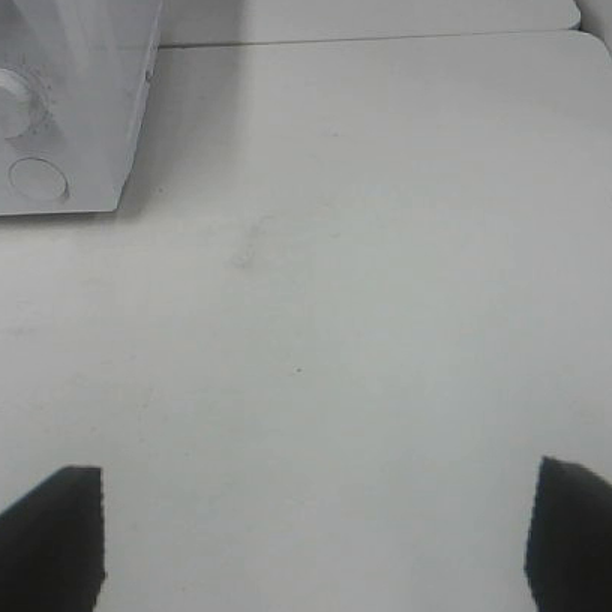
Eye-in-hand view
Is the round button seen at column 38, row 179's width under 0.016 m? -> no
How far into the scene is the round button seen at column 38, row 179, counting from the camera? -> 0.496 m
